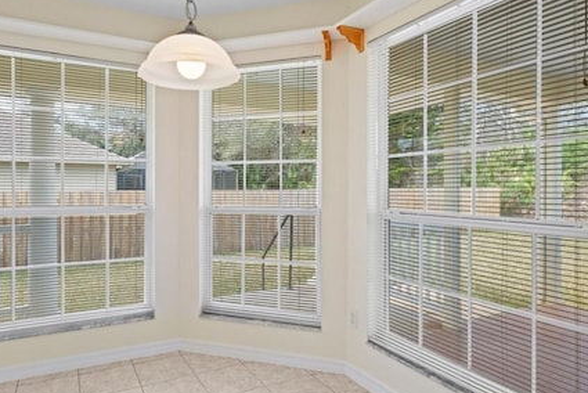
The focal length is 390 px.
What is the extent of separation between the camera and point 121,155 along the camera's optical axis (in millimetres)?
3012

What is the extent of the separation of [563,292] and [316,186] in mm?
1636

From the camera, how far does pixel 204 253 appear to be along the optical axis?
3209 mm

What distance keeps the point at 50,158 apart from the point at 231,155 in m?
1.37

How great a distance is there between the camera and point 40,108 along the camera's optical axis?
2695 mm

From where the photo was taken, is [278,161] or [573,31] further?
[278,161]

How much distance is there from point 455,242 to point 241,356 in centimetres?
187

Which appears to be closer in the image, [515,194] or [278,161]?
[515,194]

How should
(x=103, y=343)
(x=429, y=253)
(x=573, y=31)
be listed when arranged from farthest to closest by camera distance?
(x=103, y=343), (x=429, y=253), (x=573, y=31)

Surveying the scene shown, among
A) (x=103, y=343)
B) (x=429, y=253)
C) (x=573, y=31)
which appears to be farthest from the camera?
(x=103, y=343)

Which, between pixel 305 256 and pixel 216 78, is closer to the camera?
pixel 216 78

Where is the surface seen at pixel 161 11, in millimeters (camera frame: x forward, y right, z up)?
(2935, -1050, 1451)

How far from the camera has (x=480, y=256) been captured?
2.15 m

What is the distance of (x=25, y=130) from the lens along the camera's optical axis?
105 inches

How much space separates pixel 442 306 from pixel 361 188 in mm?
890

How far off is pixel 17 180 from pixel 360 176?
2.47m

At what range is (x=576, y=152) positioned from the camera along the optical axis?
1.76 m

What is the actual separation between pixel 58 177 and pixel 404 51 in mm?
2607

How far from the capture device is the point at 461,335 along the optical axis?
2.24 m

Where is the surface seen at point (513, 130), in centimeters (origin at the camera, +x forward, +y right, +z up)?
(196, 103, 31)

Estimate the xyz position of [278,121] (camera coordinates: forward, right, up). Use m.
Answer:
(3.05, -0.13, 0.59)

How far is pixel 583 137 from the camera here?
5.67 feet

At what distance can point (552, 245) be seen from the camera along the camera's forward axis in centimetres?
186
